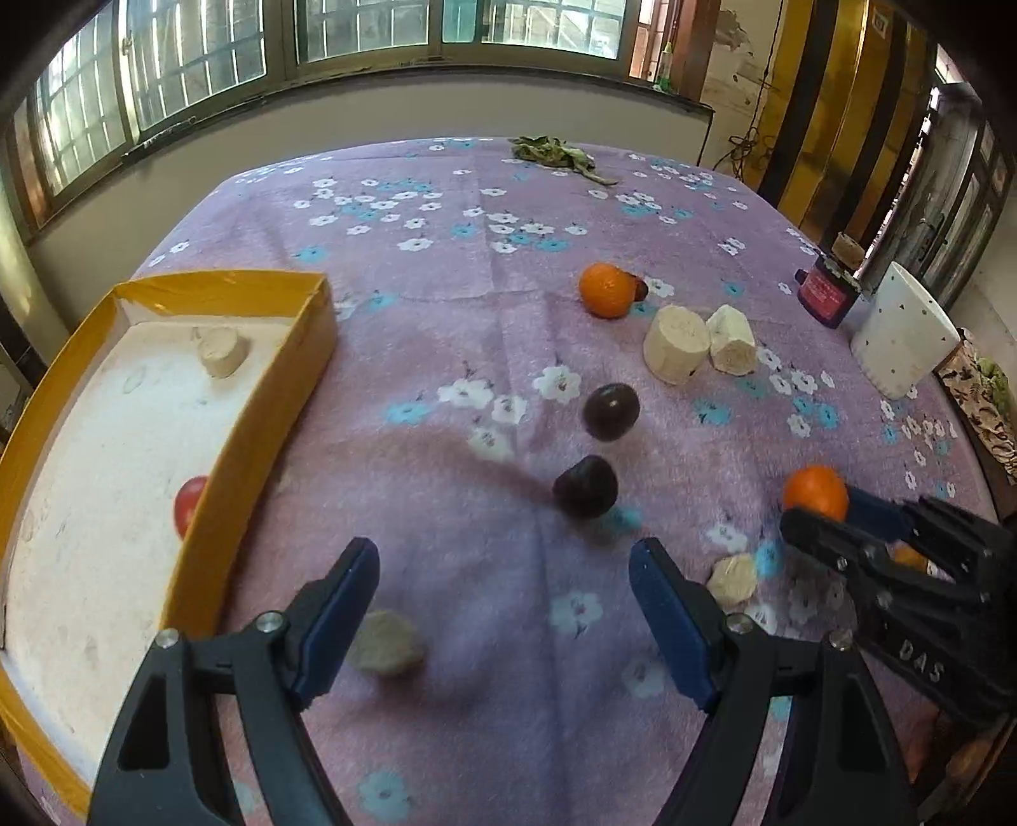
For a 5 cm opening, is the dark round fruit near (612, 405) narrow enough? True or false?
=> true
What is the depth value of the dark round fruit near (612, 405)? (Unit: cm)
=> ~17.0 cm
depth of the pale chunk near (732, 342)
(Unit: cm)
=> ~19.9 cm
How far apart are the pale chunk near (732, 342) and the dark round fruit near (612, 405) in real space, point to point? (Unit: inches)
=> ~4.0 in
